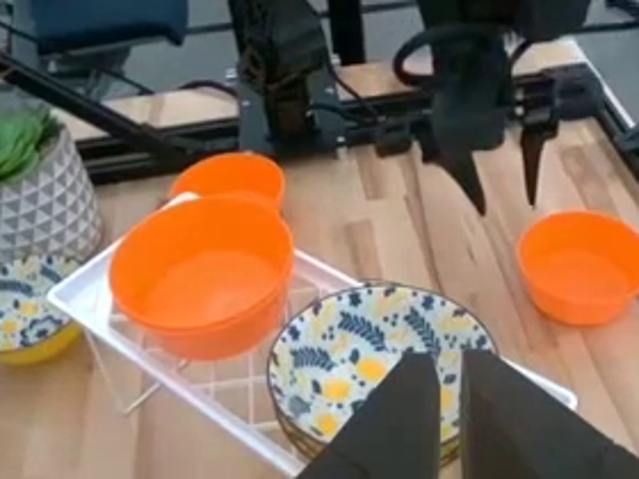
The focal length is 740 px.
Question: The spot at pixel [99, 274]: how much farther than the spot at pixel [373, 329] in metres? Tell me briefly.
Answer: About 0.124 metres further away.

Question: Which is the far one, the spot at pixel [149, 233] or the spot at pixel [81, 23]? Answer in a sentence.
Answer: That would be the spot at pixel [81, 23].

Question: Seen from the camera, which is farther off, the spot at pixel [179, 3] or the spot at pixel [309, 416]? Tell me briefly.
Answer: The spot at pixel [179, 3], by depth.

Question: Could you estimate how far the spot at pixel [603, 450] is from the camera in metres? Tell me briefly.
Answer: Looks like 0.071 metres.

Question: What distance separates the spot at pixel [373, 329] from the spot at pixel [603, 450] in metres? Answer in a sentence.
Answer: It's about 0.362 metres.

